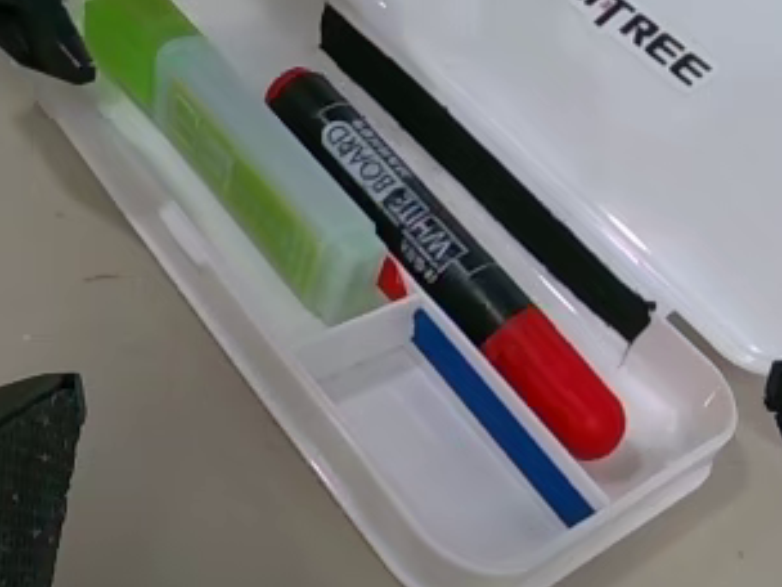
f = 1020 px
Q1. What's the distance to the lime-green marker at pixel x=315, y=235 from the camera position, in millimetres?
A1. Around 236 millimetres.

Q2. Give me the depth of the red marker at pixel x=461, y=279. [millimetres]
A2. Close to 245 millimetres.

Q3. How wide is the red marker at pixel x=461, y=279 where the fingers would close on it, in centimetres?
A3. 1.7 centimetres, roughly.

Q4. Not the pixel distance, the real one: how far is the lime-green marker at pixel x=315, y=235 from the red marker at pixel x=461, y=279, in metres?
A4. I'd say 0.038 metres.

